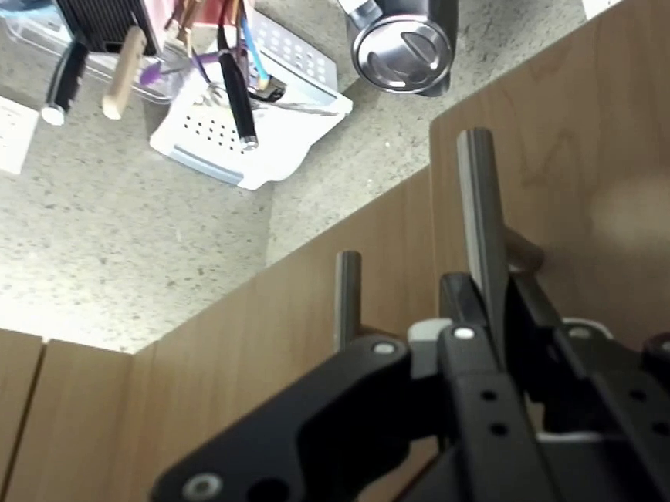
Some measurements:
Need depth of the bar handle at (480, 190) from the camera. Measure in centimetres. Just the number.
16.6

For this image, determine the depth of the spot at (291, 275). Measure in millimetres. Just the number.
359

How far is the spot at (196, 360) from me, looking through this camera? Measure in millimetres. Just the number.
435

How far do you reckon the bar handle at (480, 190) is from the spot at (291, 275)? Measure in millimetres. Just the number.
208

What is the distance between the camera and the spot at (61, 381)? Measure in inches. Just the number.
20.2

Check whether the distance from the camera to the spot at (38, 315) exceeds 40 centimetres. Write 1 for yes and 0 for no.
1

